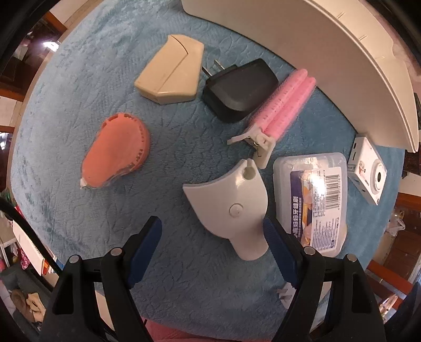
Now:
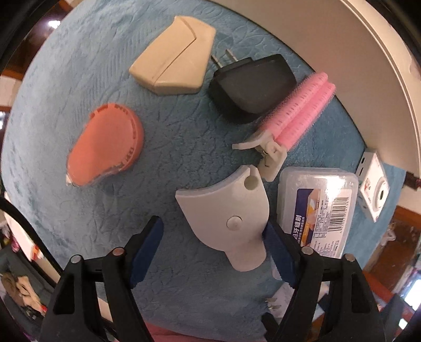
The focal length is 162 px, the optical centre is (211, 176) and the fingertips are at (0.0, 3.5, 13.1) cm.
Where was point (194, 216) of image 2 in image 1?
[200, 206]
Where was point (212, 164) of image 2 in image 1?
[211, 160]
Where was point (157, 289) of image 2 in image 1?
[169, 286]
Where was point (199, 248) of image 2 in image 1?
[205, 239]
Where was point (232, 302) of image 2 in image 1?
[243, 296]
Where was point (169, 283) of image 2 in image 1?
[180, 278]
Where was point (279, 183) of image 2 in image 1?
[273, 171]
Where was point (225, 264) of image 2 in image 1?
[231, 255]
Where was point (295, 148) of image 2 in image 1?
[284, 138]
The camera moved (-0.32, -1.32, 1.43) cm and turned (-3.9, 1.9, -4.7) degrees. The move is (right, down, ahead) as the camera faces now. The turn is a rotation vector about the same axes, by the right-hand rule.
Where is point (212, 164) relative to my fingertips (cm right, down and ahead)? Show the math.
Same point in image 1: (211, 160)
Lens distortion: small
Corrected for the turn = (211, 160) rotated by (3.9, -1.9, 4.7) degrees = (207, 149)
Shift in y = 149 - 164 = -15 px
Pixels from centre = 149 - 176 = -27 px
Depth = (focal length * move down - pixels from centre * move ahead) / shift = (162 * (-1.32) - (-27) * 1.43) / (-15) = (-213.84 - (-38.61)) / (-15) = -175.23 / (-15) = 11.7 cm
Right of the camera = (x - centre x) * depth / focal length = (212 - 211) * 11.7 / 162 = 0.1 cm
Down from the camera = (y - centre y) * depth / focal length = (164 - 176) * 11.7 / 162 = -0.9 cm
From the fingertips = (right, down, depth) - fingertips = (0.1, -0.9, 11.7) - (0.0, 3.5, 13.1) = (0.1, -4.4, -1.4) cm
Would closing now pinch that exact spot? no
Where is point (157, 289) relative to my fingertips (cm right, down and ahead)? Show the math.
Same point in image 1: (169, 286)
Lens distortion: too large to triangulate
Depth ~ 12.6 cm
Right of the camera ~ -5.4 cm
Down from the camera ~ 11.3 cm
From the fingertips = (right, down, depth) - fingertips = (-5.4, 11.3, 12.6) - (0.0, 3.5, 13.1) = (-5.4, 7.8, -0.5) cm
Would closing now pinch that exact spot? no
